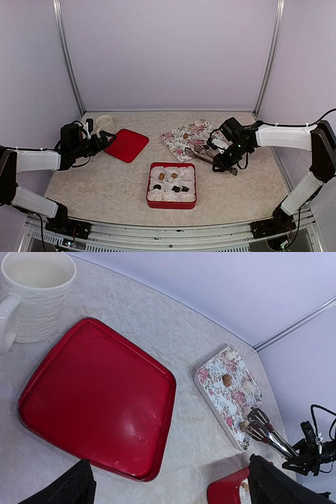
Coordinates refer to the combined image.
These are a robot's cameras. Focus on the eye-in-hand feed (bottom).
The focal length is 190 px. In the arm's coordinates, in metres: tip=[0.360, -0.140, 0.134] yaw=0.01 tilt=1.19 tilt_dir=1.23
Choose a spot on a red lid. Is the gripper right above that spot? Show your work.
Red lid: pixel (100, 396)
Where the gripper would land: (96, 476)
Offset right in the picture ≈ -0.009 m (measured in the arm's xy plane; from this camera angle, the point appears right of the landing spot)
Offset up in the picture ≈ 0.098 m
Picture right, in the arm's axes = (cos(yaw), sin(yaw)) = (cos(0.01), sin(0.01)) = (1.000, 0.010)
Picture up, in the arm's axes = (-sin(yaw), cos(yaw)) = (-0.010, 1.000)
Move = offset right * picture right + offset up * picture up = -0.009 * (1.000, 0.010) + 0.098 * (-0.010, 1.000) = (-0.010, 0.098) m
Goal = tip + move = (0.360, -0.140) + (-0.010, 0.098) = (0.350, -0.042) m
Distance to move = sqrt((-0.010)^2 + 0.098^2) = 0.099 m
Lined up (within 0.02 m)? 0.099 >= 0.02, so no
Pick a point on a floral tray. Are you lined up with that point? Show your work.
Floral tray: pixel (215, 389)
Where the gripper would land: (96, 476)
Offset right in the picture ≈ 0.237 m
Offset up in the picture ≈ 0.197 m
Picture right, in the arm's axes = (cos(yaw), sin(yaw)) = (cos(0.01), sin(0.01)) = (1.000, 0.010)
Picture up, in the arm's axes = (-sin(yaw), cos(yaw)) = (-0.010, 1.000)
Move = offset right * picture right + offset up * picture up = 0.237 * (1.000, 0.010) + 0.197 * (-0.010, 1.000) = (0.235, 0.199) m
Goal = tip + move = (0.360, -0.140) + (0.235, 0.199) = (0.595, 0.059) m
Distance to move = sqrt(0.235^2 + 0.199^2) = 0.308 m
Lined up (within 0.02 m)? 0.308 >= 0.02, so no
